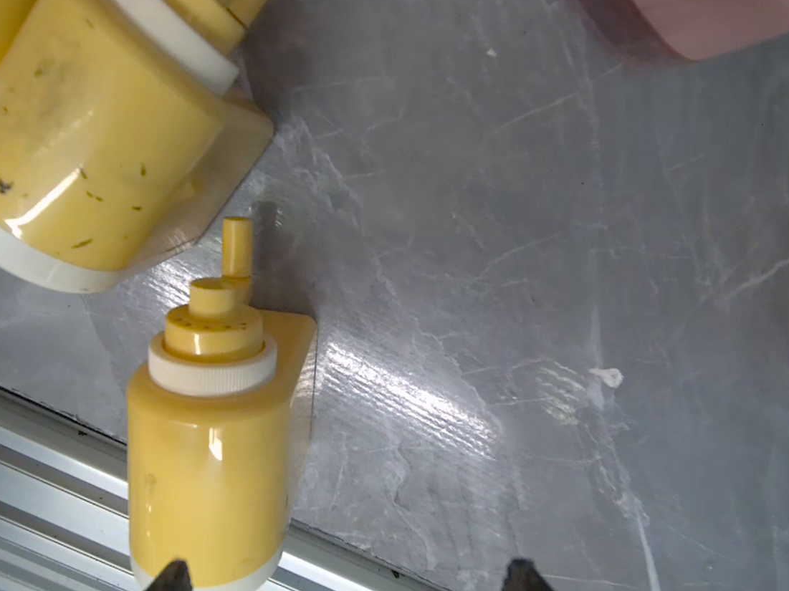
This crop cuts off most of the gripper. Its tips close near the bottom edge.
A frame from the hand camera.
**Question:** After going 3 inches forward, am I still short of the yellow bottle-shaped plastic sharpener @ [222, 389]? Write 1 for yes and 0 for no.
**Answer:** 0

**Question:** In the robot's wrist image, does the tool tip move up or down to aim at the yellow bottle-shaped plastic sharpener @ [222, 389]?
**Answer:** Up.

